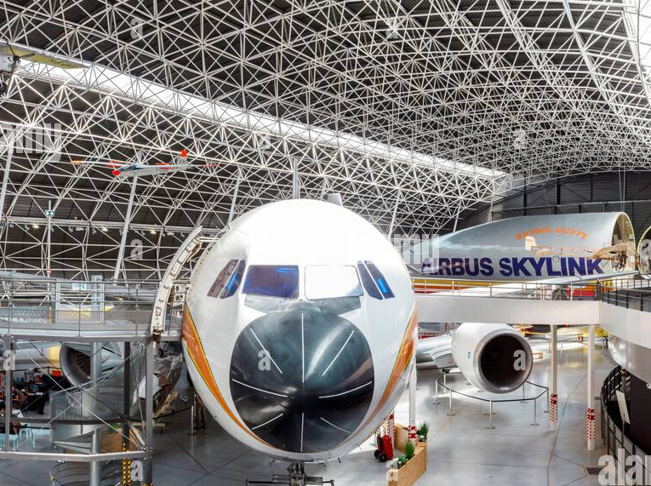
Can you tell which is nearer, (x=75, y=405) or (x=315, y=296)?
(x=315, y=296)

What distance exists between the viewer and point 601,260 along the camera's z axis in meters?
33.0

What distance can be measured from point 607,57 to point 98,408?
31418 millimetres

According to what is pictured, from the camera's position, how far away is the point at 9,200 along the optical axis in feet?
170

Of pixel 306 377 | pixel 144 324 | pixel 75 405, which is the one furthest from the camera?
pixel 75 405

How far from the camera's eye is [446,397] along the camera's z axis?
29715 millimetres

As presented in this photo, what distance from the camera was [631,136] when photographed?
53579 millimetres

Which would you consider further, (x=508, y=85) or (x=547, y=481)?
(x=508, y=85)

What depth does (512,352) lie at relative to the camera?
73.2ft

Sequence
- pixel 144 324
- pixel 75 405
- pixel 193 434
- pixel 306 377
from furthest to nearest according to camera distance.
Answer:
pixel 193 434
pixel 75 405
pixel 144 324
pixel 306 377

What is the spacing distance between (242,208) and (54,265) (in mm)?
16260

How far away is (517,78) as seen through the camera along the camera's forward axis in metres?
42.3

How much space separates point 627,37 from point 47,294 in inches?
1243

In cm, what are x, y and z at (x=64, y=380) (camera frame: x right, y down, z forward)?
(-1197, 643, 3140)

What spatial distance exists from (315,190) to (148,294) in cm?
3860

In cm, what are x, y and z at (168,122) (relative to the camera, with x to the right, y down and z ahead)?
(-1027, -788, 4582)

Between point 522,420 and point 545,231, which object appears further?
point 545,231

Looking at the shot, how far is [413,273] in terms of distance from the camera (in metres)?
33.9

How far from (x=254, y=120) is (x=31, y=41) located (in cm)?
1679

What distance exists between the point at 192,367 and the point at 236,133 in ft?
132

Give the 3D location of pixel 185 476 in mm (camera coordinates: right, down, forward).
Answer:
(-4160, 7018, 19829)

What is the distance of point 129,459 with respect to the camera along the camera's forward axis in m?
14.2

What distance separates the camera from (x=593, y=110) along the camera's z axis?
4736 centimetres
